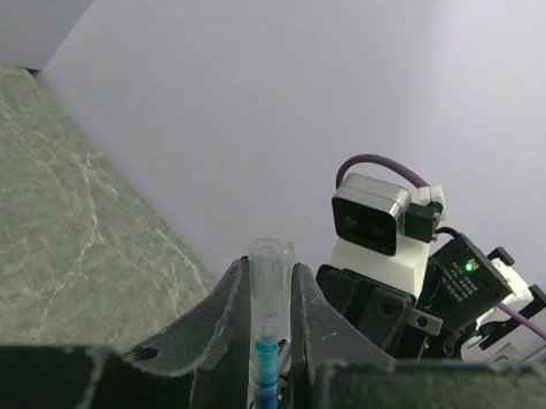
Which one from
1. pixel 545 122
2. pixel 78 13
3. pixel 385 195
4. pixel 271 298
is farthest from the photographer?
pixel 78 13

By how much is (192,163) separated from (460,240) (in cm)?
62.5

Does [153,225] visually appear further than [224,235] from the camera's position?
No

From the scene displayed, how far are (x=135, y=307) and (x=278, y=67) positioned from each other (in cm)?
47.0

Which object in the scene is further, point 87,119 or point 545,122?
point 87,119

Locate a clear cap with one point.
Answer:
(267, 320)

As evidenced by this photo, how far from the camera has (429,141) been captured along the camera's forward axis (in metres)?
0.760

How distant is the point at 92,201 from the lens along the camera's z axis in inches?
28.14

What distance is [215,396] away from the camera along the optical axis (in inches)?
2.97

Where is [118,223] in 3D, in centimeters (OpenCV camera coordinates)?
(-24.4, 3.1, 72.3)

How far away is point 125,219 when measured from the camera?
748 millimetres

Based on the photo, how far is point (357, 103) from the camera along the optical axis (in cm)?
77.8

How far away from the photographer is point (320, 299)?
10.7cm

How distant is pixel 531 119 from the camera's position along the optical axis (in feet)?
2.360

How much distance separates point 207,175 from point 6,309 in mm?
451

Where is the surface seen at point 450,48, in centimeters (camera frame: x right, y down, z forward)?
(29.3, -25.7, 73.3)

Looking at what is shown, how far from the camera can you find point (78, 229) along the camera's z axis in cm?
64.0

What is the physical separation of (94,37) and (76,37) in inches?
1.55
